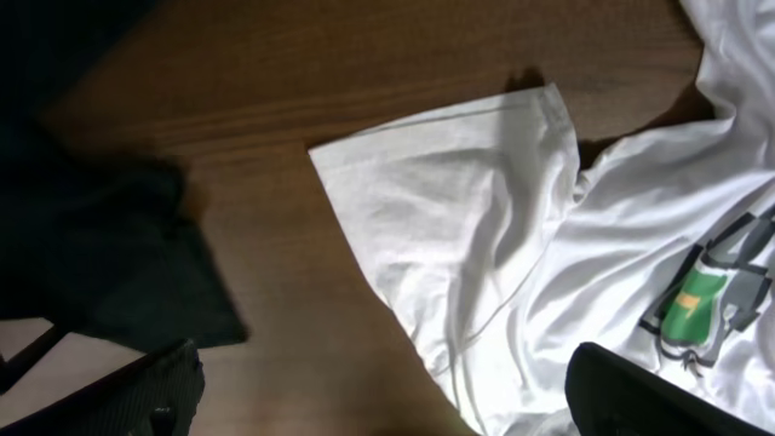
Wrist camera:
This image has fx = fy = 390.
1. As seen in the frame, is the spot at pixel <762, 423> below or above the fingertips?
below
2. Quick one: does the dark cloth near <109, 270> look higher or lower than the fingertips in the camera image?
higher
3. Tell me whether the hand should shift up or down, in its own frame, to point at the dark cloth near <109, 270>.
down
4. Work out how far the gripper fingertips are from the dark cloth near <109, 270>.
33.3 cm
